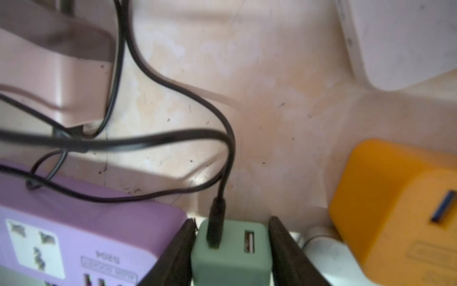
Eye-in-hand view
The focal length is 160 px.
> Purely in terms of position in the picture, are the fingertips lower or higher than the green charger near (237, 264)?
higher
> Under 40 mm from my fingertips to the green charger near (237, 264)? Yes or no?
yes
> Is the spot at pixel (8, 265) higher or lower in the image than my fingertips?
lower
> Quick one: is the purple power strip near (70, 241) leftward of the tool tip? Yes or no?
yes
